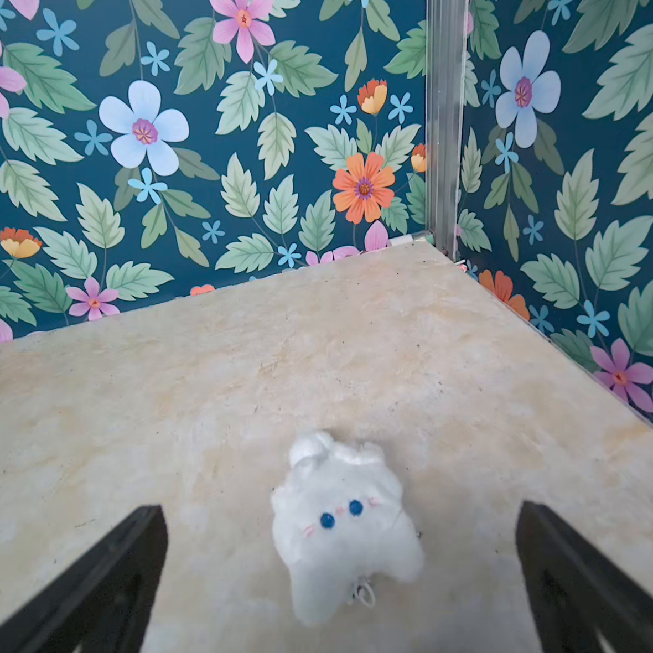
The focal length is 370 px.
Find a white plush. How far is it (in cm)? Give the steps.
Pixel: (337, 475)
Edge pixels: (311, 434), (358, 581)
Size in the image = sqrt((358 - 311)^2 + (581 - 434)^2) = 154 px
True size ≈ 8.2 cm
Distance = focal length * true size / size in the image = 370 * 8.2 / 154 = 19.7 cm
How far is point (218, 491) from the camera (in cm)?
24.4
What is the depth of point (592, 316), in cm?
32.5
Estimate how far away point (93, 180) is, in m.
0.413
